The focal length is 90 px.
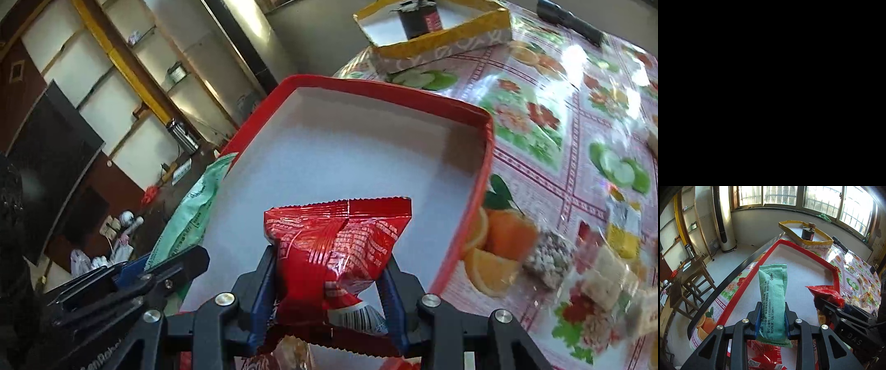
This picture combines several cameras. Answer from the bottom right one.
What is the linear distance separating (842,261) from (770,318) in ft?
1.535

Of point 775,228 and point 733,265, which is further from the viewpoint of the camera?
point 733,265

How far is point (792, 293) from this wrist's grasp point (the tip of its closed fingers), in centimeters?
6.8

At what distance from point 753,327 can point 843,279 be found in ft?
1.192

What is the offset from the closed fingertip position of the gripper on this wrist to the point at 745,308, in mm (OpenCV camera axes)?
(-48, 13, 18)

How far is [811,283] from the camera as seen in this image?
0.201m

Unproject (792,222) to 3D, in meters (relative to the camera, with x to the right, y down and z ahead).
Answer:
(0.130, -0.381, 0.459)

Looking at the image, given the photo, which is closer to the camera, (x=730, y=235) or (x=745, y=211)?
(x=745, y=211)

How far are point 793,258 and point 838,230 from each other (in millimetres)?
1219

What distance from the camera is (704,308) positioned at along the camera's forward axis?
183 mm

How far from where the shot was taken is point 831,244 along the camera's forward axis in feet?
1.010

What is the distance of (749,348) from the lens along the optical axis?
11.4cm

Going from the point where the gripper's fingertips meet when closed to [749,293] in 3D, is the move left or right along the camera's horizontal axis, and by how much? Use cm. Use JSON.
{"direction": "left", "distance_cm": 4.3}

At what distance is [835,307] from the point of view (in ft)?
0.320

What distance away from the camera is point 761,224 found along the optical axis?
1.306 meters

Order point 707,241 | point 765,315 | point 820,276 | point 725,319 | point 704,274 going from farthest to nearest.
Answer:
point 707,241 → point 704,274 → point 820,276 → point 725,319 → point 765,315

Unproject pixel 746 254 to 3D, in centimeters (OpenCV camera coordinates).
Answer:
(-50.9, -53.9, 161.6)

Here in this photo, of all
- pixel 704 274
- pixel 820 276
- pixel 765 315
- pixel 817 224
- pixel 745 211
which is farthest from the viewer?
pixel 745 211

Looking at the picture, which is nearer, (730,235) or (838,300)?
(838,300)

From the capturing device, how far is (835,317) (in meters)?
0.079

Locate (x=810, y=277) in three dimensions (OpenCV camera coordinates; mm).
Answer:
(100, -11, 210)

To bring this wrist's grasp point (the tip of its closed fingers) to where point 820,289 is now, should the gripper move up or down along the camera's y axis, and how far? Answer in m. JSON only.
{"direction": "up", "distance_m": 0.021}

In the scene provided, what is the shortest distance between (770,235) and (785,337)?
159.5cm

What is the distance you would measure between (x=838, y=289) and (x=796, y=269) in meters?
0.125

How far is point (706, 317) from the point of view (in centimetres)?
14.0

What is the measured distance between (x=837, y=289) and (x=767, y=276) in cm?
18.5

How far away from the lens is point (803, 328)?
0.216 ft
